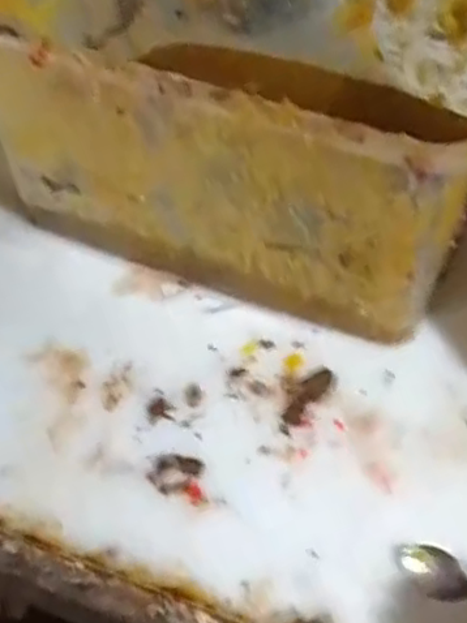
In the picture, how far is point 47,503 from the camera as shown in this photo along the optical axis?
51.9cm

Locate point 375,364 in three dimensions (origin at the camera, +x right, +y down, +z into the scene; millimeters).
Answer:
(105, 39, 588)

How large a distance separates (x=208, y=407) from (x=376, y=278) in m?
0.148

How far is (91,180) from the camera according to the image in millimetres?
595

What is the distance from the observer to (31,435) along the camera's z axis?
0.556 metres

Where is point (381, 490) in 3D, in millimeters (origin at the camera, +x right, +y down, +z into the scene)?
(99, 120, 521)

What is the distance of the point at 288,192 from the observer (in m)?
0.519

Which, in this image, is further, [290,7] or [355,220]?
[290,7]

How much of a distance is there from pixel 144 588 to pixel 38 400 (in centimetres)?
16.2

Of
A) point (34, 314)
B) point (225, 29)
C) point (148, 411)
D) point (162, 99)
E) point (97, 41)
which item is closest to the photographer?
point (162, 99)

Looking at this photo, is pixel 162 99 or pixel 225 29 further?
pixel 225 29

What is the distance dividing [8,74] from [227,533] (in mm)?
329

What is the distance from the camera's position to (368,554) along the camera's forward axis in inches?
19.33

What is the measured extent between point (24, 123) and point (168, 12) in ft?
0.849

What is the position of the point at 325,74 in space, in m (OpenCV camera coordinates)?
(0.082, -0.207, 0.731)

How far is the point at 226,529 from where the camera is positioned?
19.93 inches

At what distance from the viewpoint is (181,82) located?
0.480 m

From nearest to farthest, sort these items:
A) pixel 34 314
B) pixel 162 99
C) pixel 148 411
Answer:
pixel 162 99, pixel 148 411, pixel 34 314

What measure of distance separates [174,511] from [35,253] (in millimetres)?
257

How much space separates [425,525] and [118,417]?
224 mm

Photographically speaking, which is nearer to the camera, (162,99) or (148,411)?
(162,99)

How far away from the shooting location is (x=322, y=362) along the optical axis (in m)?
0.589

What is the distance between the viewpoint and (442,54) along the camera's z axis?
2.290 ft
